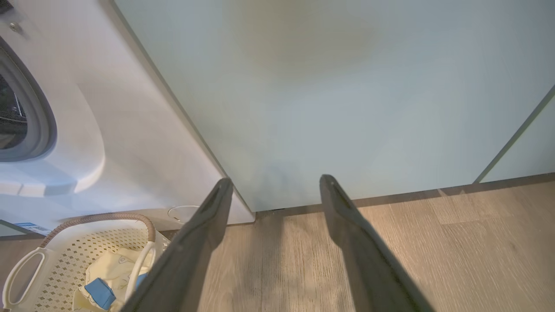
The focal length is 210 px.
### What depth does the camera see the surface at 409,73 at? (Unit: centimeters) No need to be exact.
20 centimeters

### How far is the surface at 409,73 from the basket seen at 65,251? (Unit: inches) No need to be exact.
28 inches

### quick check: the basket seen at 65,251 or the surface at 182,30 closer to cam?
the surface at 182,30

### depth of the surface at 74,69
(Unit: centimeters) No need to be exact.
18 centimeters

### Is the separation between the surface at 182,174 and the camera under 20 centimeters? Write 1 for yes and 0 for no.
0

